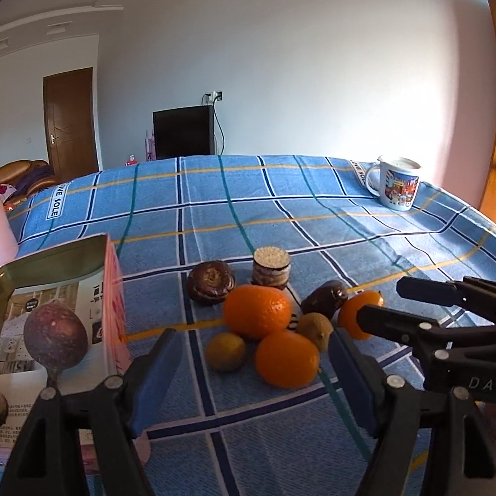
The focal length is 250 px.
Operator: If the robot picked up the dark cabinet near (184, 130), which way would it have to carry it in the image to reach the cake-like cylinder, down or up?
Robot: down
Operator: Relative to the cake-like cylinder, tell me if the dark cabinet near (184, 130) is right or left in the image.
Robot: left
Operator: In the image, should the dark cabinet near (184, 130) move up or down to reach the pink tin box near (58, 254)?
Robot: down
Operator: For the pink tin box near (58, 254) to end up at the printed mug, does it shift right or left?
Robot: right
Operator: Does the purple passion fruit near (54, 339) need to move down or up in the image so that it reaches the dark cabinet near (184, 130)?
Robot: up
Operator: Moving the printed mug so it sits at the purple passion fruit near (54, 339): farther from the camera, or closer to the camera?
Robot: closer
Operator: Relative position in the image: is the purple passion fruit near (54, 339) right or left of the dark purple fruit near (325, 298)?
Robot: left
